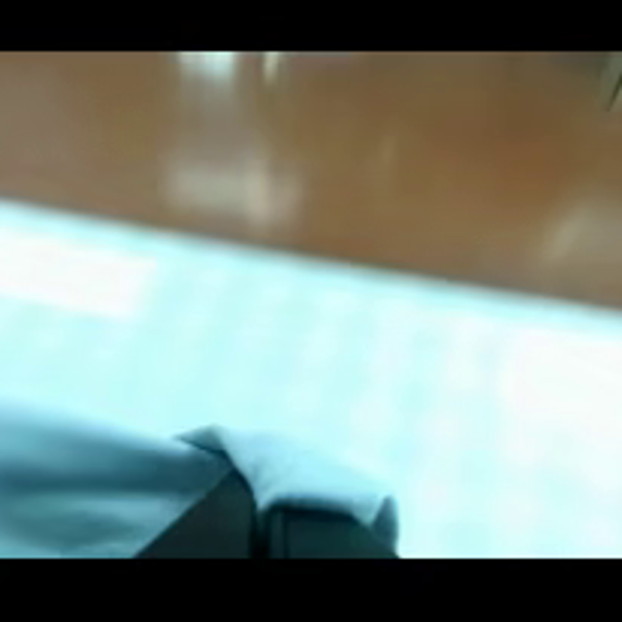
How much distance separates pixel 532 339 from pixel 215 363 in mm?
354

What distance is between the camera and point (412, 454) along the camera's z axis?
711mm

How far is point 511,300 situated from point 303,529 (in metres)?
0.72

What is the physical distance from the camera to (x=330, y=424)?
731mm

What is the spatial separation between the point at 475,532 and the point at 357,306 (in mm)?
287

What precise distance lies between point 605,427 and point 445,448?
0.525 ft

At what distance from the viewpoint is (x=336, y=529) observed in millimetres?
143

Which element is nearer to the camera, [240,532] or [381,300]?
[240,532]

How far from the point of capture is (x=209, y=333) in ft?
2.60

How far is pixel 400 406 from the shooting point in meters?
0.74

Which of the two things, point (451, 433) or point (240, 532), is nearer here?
point (240, 532)

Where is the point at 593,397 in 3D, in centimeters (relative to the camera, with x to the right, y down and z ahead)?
(29.2, 9.0, 74.1)

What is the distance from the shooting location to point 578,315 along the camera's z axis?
0.81m

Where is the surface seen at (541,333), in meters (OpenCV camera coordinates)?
(0.257, 0.026, 0.796)

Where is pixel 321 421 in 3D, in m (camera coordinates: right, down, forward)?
(0.011, 0.117, 0.733)

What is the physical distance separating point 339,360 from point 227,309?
0.15 m

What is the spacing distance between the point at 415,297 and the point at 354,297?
0.07 metres

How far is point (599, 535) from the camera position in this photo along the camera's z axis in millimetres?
657

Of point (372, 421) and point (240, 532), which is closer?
point (240, 532)

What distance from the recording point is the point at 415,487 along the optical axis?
27.16 inches

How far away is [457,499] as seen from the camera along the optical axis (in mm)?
682
